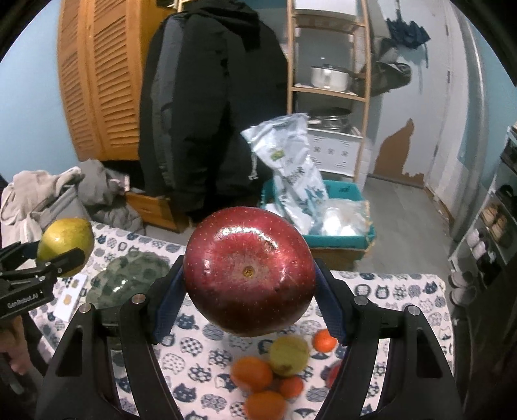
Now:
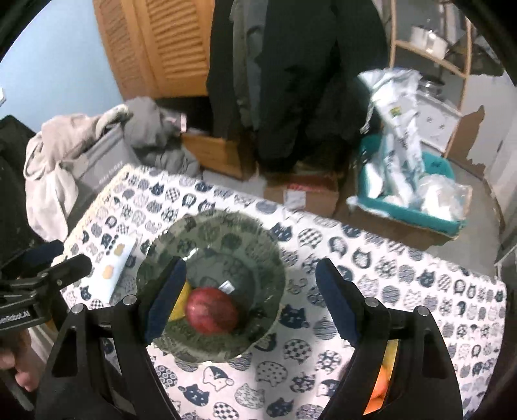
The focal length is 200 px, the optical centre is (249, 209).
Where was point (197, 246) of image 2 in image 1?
[127, 279]
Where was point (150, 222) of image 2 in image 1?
[96, 264]
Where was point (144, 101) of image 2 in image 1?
[93, 164]
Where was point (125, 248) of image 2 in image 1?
[79, 282]
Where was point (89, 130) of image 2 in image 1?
[51, 188]
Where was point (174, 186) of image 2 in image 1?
[113, 236]
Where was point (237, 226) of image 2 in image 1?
[152, 263]
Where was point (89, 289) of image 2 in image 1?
[54, 313]
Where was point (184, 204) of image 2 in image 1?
[119, 249]
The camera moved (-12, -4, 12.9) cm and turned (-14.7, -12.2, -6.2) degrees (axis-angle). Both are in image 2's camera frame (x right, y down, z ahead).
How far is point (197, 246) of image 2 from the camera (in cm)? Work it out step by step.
In image 1: (127, 279)
Lens distortion: too large to triangulate
Depth ~ 35.7 cm
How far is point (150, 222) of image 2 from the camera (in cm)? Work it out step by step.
In image 1: (96, 264)
Lens distortion: too large to triangulate
Depth ~ 40.0 cm
